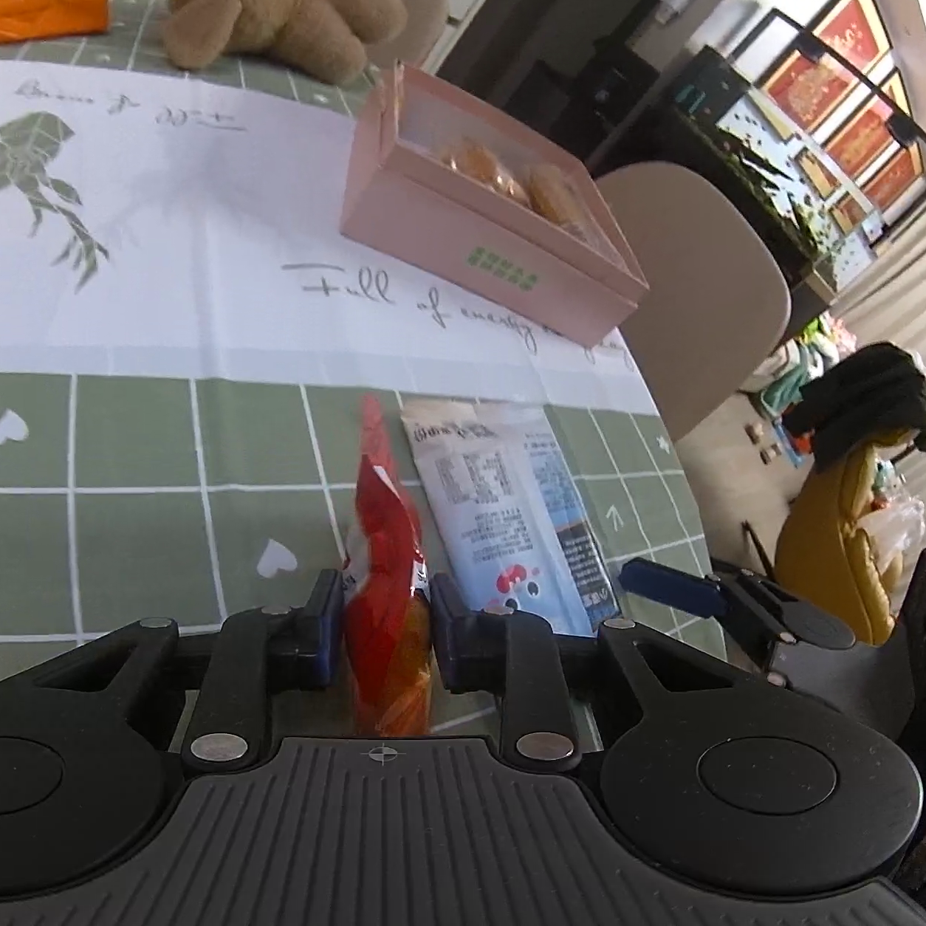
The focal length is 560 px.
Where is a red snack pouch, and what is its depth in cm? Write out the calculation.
Pixel: (385, 557)
Edges: (344, 568), (424, 564)
Apparent size = √((424 - 344)² + (568 - 564)²) = 80 px
Real size ≈ 2.0 cm
Depth = focal length × real size / apparent size = 560 × 2.0 / 80 = 14.0 cm
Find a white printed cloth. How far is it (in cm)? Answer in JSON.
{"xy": [48, 210], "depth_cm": 21.5}
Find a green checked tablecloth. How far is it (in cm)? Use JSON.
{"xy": [85, 469], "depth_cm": 17.0}
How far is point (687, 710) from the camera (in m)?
0.06
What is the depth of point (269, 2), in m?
0.34
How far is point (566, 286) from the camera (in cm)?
32.7
